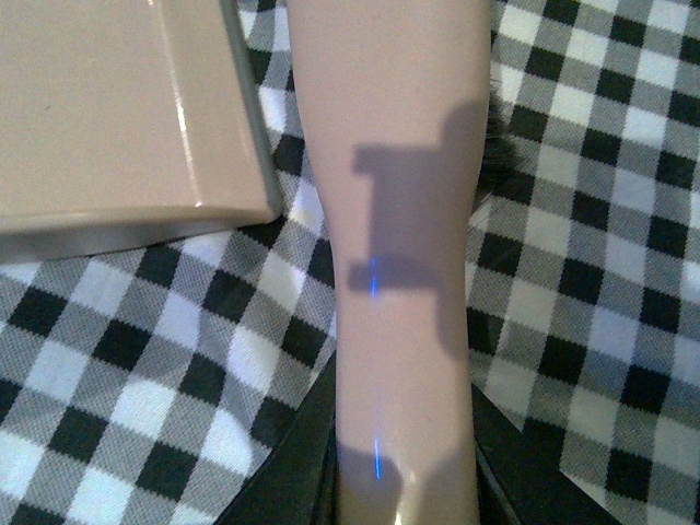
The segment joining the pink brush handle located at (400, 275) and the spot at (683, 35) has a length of 6in.
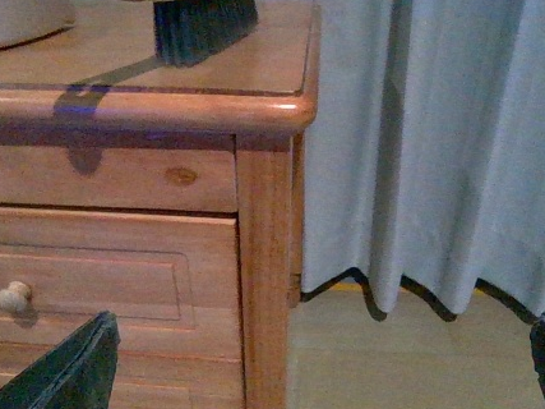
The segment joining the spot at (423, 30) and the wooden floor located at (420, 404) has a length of 21in.
